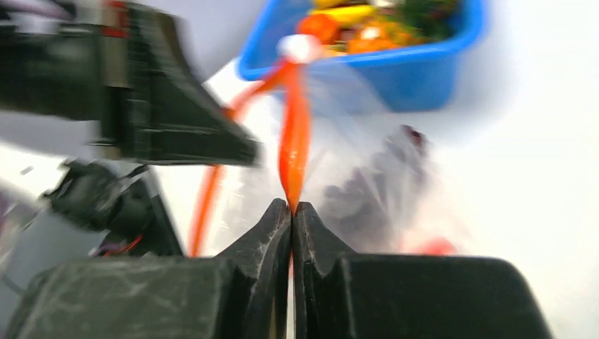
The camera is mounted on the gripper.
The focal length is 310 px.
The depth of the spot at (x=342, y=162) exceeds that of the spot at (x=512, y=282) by 39.5cm.
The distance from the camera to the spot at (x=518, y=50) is 41.0cm.
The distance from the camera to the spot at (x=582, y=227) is 28.2cm.
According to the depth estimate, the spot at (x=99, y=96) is 18.5cm from the camera.
